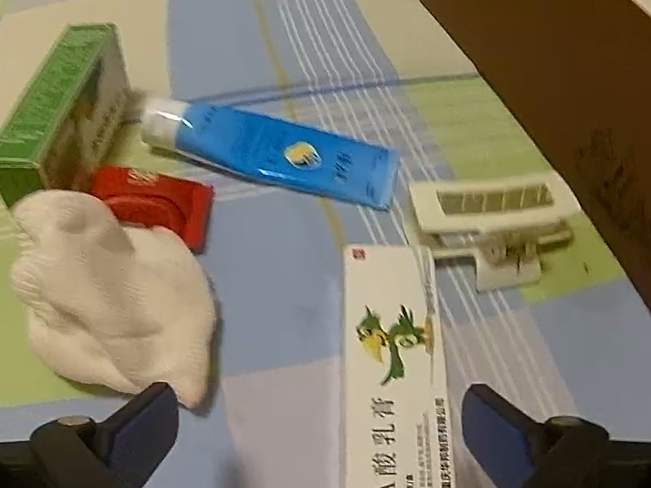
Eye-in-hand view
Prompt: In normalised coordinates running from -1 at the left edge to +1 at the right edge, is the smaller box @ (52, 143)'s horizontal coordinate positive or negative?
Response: Negative

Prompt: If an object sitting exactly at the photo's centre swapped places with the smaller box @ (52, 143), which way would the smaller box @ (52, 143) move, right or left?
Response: Right

